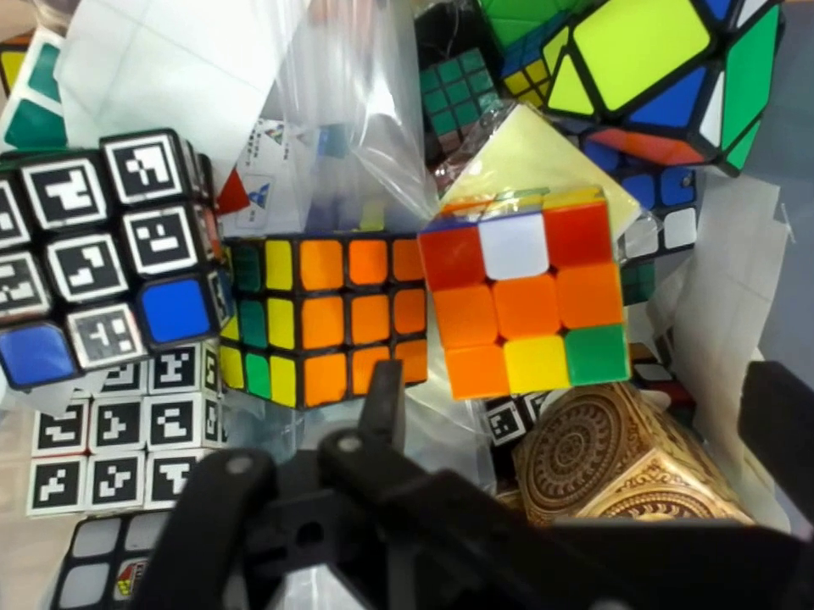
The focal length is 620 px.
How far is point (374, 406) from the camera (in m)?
0.131
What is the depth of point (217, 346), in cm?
22.7
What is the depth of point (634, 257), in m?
0.265
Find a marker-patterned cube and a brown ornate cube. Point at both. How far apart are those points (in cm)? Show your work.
Marker-patterned cube: at (77, 254), depth ≈ 15.2 cm
Brown ornate cube: at (594, 449), depth ≈ 22.8 cm
Offset across the image ≈ 15.7 cm
Depth offset = 22.8 - 15.2 = 7.6 cm
Total distance = sqrt(offset across the image^2 + depth offset^2) = sqrt(15.7^2 + 7.6^2) = 17.4 cm
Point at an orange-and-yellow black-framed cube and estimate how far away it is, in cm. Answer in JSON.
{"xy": [333, 313], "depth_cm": 19.4}
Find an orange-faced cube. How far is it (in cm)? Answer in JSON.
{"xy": [528, 309], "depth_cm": 18.7}
